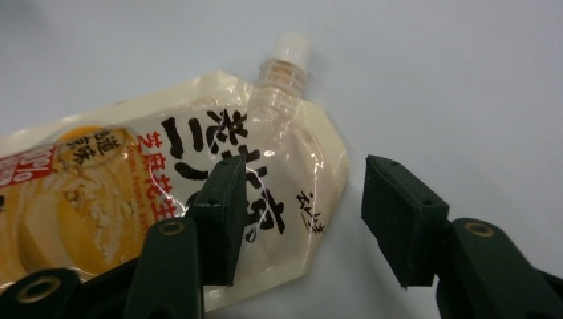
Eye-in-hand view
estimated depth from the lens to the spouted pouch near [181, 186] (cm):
10.6
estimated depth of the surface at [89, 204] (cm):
9.7
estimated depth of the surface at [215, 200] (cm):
7.0
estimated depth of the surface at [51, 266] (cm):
8.9
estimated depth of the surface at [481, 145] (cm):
12.7
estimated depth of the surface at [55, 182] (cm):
9.8
